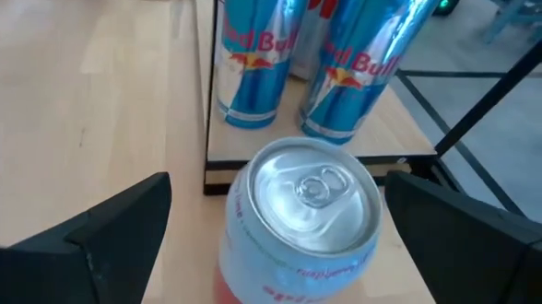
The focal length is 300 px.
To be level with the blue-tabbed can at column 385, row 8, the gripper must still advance 2.9 in.
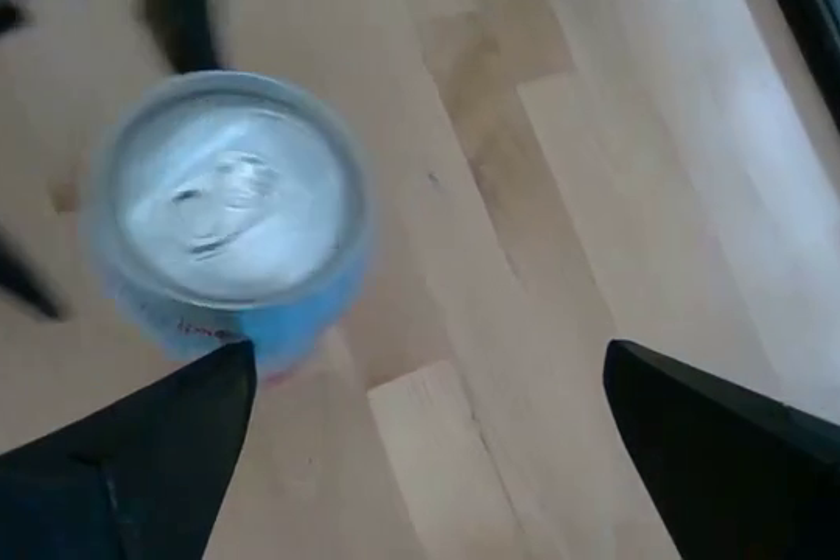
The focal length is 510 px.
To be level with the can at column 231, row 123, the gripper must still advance 1.1 in.
